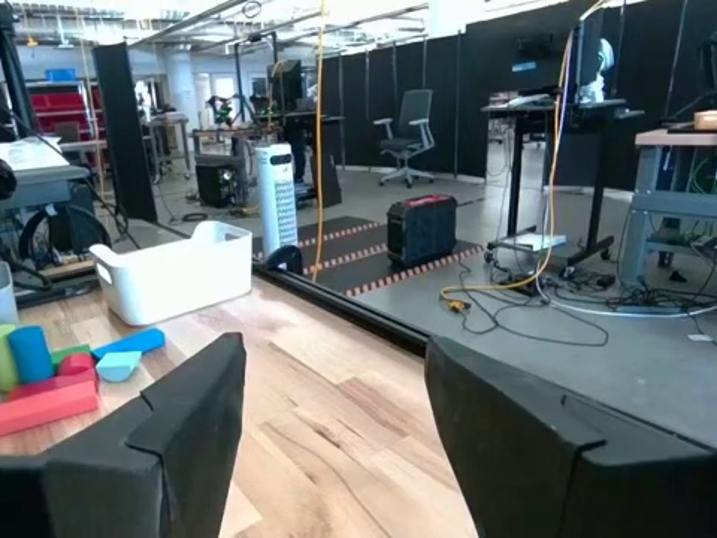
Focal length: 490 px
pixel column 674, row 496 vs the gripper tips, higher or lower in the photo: lower
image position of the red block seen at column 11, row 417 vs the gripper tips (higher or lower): lower
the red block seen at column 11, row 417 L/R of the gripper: left
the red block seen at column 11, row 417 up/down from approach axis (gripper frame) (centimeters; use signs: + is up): -20.2
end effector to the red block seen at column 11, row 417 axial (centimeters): 24.0
